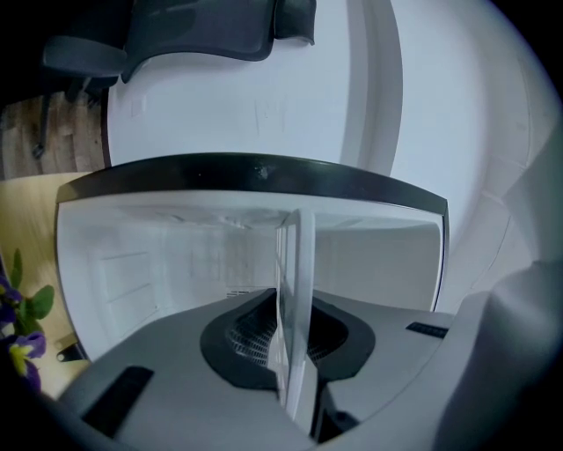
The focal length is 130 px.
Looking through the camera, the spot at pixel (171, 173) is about 2 in away.
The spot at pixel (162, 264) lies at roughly 8 in from the camera.
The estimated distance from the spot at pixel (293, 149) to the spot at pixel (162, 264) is 22 in.
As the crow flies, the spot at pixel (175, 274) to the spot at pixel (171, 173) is 11 in.
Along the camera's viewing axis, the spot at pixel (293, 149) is 19 in out.
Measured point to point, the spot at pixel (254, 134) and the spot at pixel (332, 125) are 12 in apart.
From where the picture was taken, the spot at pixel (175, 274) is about 9 in away.
